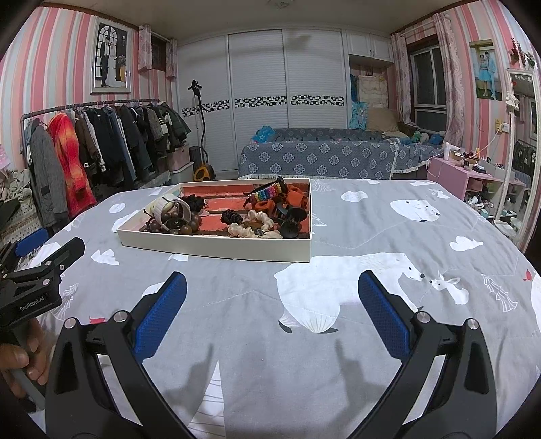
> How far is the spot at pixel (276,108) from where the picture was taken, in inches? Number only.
124.1
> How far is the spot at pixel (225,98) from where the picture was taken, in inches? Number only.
121.5
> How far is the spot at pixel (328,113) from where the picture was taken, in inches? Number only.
123.0
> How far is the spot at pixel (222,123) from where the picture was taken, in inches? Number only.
129.3
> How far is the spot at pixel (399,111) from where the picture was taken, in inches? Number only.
106.9
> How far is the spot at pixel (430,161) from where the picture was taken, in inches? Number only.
55.2
